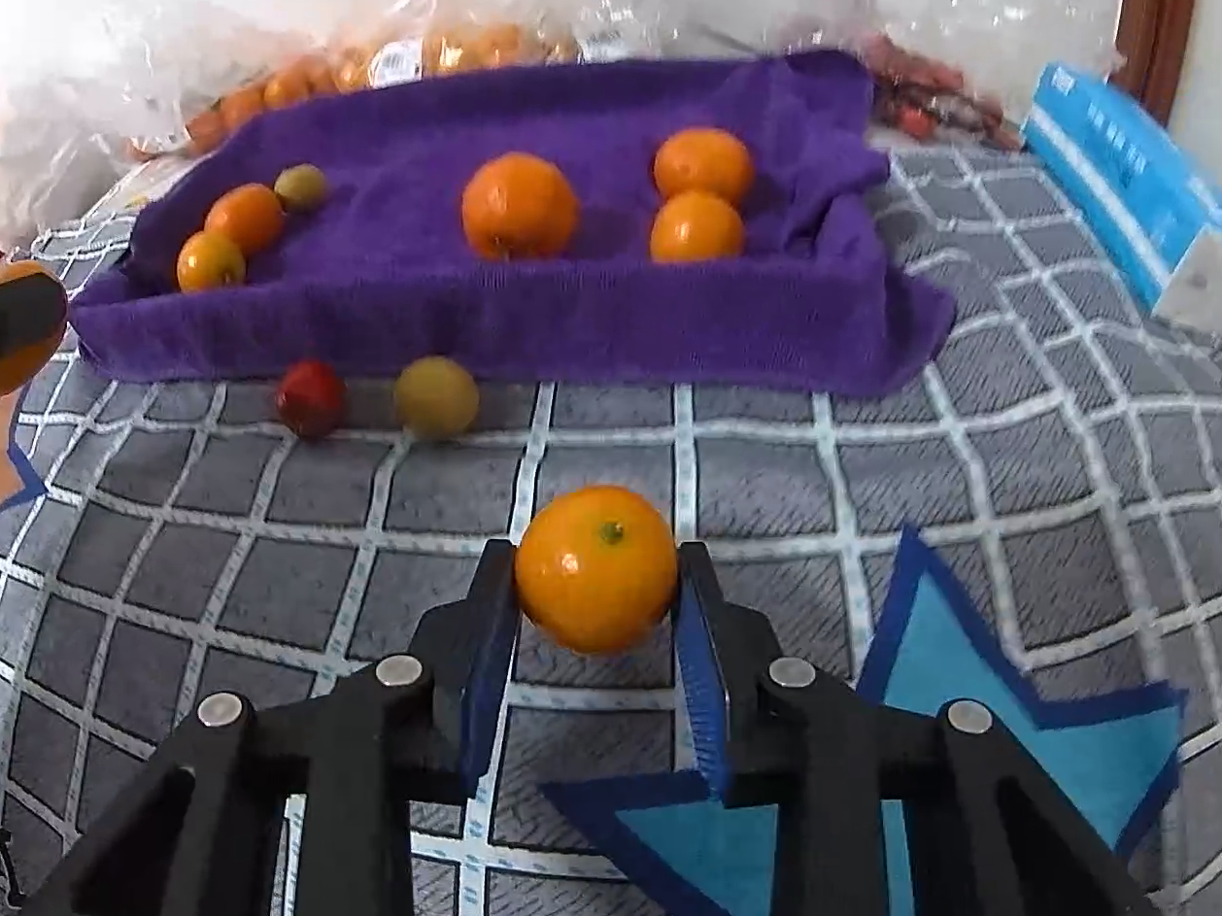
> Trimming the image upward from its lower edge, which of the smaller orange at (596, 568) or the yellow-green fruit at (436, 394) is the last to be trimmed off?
the yellow-green fruit
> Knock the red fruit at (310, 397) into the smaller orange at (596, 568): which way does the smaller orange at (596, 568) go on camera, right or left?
right
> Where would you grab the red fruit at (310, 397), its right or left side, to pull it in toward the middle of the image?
right
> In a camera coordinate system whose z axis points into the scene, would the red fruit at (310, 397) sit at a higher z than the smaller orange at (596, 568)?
yes
